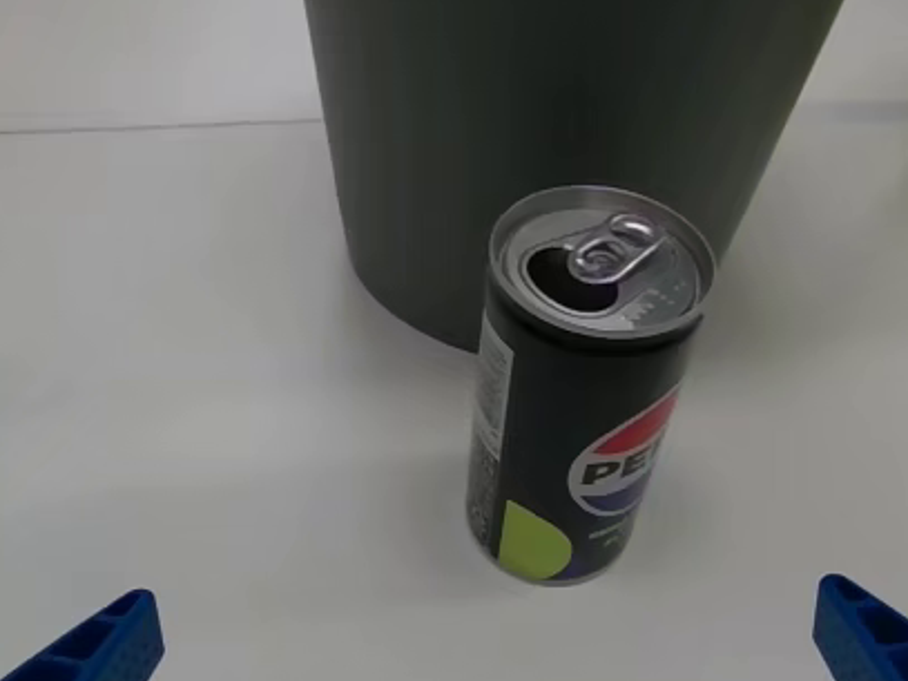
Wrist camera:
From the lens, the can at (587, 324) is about 19cm away.
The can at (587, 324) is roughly 5cm across.
